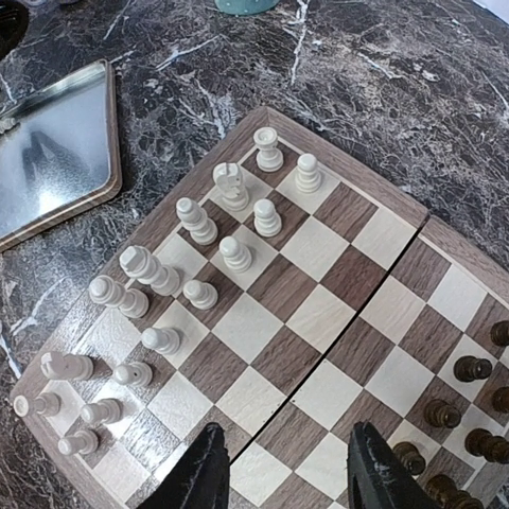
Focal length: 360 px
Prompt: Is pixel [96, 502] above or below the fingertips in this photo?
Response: below

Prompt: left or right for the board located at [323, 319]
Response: right

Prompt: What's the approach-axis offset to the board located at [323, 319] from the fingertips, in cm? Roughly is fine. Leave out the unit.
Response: 11

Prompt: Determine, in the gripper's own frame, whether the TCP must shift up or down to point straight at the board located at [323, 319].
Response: down

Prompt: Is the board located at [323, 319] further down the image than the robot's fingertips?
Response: no

